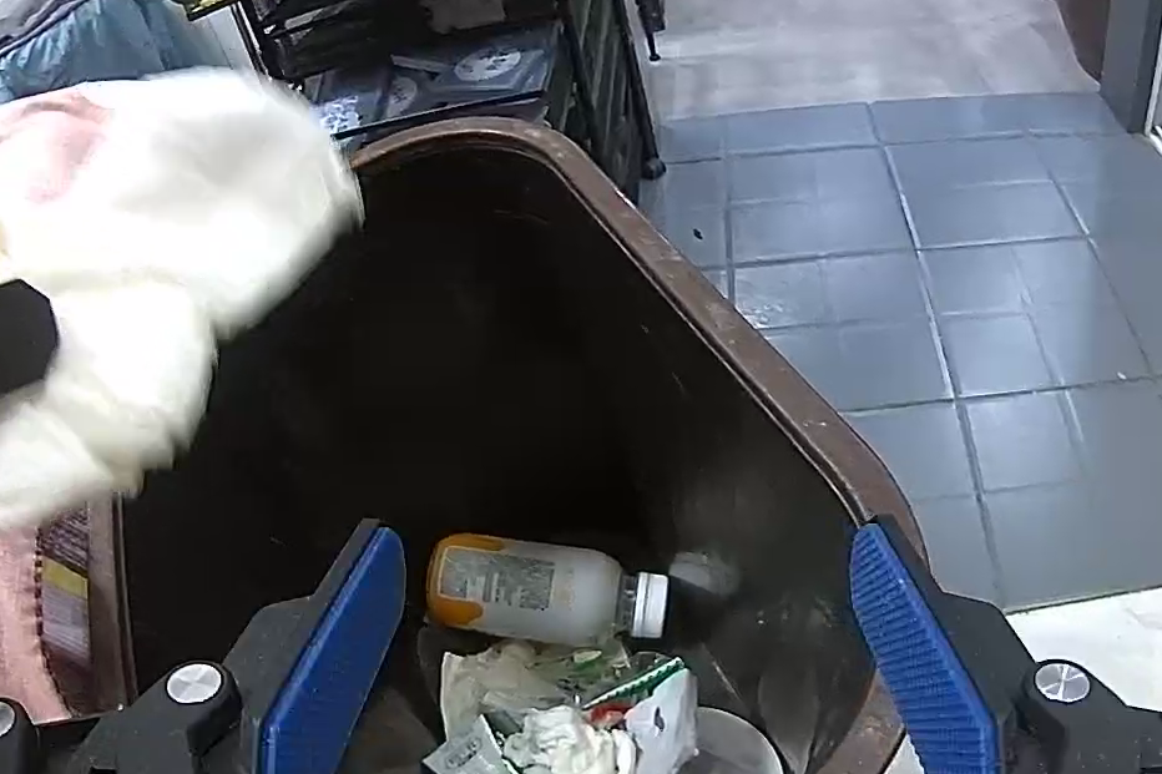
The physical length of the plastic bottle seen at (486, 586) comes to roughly 142 millimetres.
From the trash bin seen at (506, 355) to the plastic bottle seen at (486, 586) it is 146 millimetres.
